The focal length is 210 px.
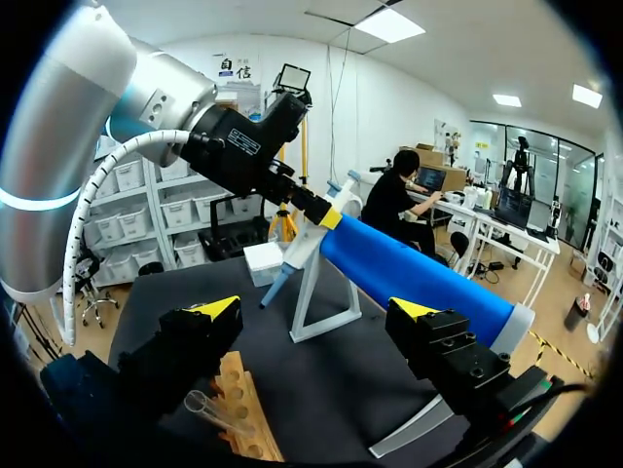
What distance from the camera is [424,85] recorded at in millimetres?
2793

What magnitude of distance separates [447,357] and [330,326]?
0.386 m

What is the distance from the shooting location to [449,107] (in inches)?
128.57

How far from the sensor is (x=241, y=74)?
1.697 meters

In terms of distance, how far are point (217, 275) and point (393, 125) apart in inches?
127.39

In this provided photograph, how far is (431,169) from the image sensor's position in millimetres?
1824

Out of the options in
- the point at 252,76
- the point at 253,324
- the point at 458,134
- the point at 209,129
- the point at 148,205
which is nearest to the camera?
the point at 209,129

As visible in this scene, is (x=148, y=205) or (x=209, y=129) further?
(x=148, y=205)

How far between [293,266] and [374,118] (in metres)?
3.006

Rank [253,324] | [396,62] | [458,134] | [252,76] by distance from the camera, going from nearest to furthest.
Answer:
[253,324] → [252,76] → [396,62] → [458,134]

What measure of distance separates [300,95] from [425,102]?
2.814 meters

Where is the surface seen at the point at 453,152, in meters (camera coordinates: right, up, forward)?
(3.119, 1.701, 3.669)

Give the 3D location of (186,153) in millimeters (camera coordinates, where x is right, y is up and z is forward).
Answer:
(-112, 64, 144)

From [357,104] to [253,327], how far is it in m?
2.884

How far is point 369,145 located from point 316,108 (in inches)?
37.70

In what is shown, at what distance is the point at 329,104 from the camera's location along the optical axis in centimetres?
227.4

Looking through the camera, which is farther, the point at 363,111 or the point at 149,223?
the point at 363,111

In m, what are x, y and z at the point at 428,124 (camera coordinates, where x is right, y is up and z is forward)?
(2.167, 1.976, 3.136)

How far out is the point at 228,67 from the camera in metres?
1.594

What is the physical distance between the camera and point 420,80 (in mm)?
2713

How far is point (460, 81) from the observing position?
2234 mm

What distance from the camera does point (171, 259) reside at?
5.258 feet
